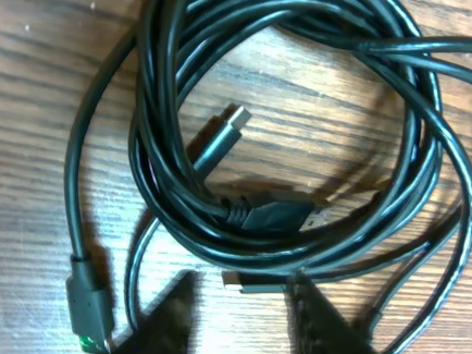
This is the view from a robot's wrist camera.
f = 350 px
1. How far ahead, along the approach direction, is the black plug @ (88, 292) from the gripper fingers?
Approximately 0.023 m
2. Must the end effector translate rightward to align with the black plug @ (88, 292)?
No
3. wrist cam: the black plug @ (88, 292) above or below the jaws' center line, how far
Down by 0.026 m
